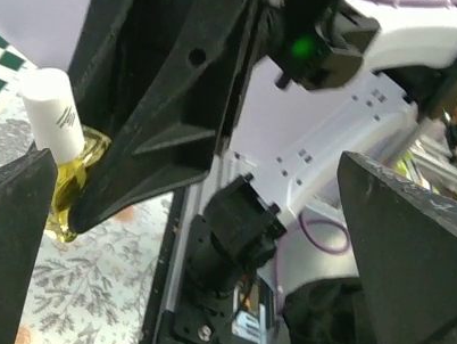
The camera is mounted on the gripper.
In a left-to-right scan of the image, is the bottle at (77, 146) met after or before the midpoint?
before
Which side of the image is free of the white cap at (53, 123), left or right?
right
